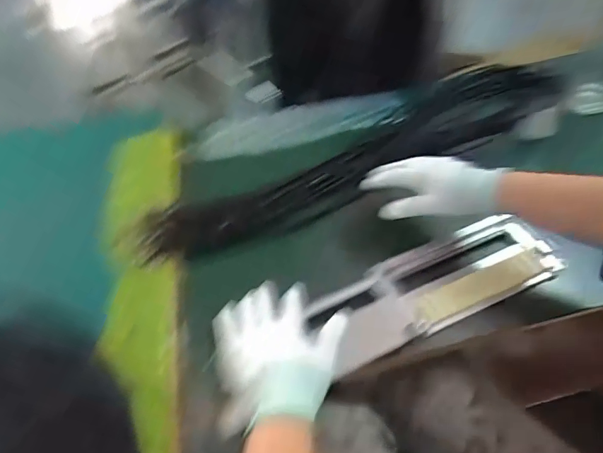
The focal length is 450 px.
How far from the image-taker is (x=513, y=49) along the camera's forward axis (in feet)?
3.66

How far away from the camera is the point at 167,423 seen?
41.6 centimetres

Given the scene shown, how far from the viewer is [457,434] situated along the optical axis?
18.20 inches

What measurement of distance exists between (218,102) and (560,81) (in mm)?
1278

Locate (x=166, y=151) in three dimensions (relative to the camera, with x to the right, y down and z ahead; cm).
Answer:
(-19.5, -10.9, 64.3)

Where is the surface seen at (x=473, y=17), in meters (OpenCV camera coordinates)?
(0.342, -0.415, 0.883)

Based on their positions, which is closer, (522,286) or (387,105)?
(522,286)

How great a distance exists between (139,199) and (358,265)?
1.228 feet

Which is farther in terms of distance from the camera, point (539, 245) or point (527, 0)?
point (527, 0)

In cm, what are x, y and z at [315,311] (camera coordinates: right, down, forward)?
(1.6, 9.3, 48.9)

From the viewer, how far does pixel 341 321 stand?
0.47 metres

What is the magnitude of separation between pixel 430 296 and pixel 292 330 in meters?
0.17

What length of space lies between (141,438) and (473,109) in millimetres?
633

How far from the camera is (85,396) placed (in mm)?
409

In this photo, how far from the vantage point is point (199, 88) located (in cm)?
163.6

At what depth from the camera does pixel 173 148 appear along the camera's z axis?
25.17 inches

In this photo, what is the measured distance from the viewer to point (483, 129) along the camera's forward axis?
2.181ft

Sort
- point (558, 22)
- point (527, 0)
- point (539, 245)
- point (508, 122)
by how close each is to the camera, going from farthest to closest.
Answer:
point (558, 22) → point (527, 0) → point (508, 122) → point (539, 245)

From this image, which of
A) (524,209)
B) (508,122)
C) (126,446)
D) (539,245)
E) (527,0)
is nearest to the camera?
(126,446)

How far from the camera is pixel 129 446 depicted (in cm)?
38.7

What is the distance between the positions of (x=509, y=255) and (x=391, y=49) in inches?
27.51

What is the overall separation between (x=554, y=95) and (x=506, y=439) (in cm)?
49.8

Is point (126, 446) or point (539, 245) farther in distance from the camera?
point (539, 245)
